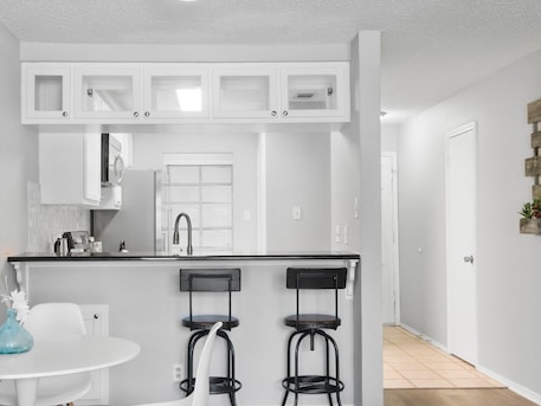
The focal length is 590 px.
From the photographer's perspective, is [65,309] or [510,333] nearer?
[65,309]

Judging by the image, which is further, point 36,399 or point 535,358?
point 535,358

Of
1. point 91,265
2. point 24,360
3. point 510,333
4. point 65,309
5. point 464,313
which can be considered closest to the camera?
point 24,360

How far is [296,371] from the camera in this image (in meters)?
3.50

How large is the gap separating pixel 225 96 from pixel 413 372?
2780 millimetres

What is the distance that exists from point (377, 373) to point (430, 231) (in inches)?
111

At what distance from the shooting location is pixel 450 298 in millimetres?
5704

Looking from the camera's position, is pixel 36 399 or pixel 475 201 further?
pixel 475 201

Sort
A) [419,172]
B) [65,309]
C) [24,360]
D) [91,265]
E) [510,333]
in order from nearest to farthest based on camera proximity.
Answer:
[24,360] → [65,309] → [91,265] → [510,333] → [419,172]

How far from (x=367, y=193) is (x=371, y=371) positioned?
1.10m

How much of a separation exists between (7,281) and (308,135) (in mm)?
3326

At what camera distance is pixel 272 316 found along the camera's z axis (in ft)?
12.6

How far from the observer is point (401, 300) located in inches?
280

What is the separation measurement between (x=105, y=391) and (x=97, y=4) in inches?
92.3

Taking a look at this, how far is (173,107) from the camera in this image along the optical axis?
215 inches

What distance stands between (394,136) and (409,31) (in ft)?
11.7

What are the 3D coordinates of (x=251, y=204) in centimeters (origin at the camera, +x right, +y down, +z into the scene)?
(-23, 1, 694)

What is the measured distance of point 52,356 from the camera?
2212mm

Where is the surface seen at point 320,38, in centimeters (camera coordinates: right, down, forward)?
(32, -105, 381)

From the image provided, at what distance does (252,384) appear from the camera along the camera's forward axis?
3811mm

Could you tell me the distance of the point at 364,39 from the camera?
3.73 meters

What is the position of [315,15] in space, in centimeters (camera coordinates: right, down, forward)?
(26, -107, 341)

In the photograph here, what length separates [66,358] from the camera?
2191mm
